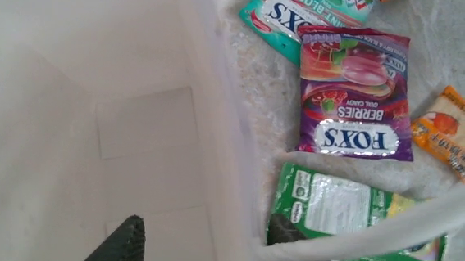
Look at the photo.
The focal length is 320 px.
Suppose the picture is reflected across a vertical line. Would the purple packet at [354, 103] then sit to the left or right of the orange packet at [438, 132]?
Answer: right
Suppose the purple packet at [354, 103] is moved to where the orange packet at [438, 132] now sits. Which way does it go in the image, left or right?
Answer: right
